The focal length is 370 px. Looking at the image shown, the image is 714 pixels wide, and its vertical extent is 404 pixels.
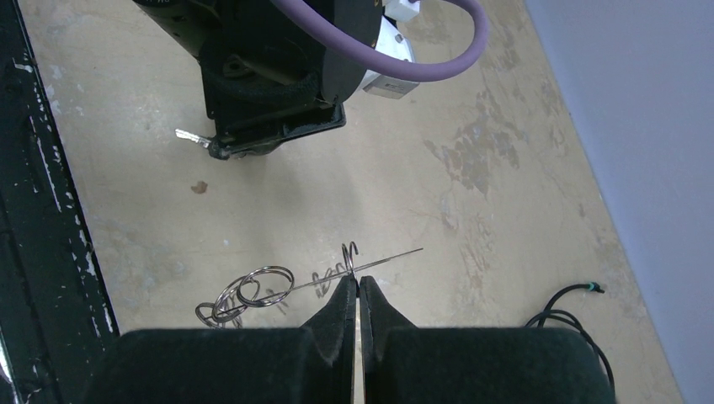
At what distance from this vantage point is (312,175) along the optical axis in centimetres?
38.8

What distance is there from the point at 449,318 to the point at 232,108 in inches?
12.84

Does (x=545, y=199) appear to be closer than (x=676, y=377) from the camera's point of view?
Yes

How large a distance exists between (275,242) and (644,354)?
0.62 meters

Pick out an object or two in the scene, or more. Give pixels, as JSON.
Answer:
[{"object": "keyring", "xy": [324, 279]}]

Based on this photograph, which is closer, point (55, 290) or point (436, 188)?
point (55, 290)

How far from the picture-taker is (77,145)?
29.8cm

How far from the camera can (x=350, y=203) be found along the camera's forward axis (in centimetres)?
40.2

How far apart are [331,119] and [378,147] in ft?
0.54

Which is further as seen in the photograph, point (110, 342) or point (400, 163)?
point (400, 163)

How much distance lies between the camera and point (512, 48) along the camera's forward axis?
0.60 metres

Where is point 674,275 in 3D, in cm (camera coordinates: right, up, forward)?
(51.7, -11.4, 60.0)

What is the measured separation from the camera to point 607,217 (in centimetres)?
62.4

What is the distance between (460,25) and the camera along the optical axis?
553mm

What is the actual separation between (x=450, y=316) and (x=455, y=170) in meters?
0.19

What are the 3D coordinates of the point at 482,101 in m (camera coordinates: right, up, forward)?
(0.176, 0.156, 0.539)

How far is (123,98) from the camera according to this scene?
0.32m

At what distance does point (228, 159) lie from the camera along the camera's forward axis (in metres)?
0.35
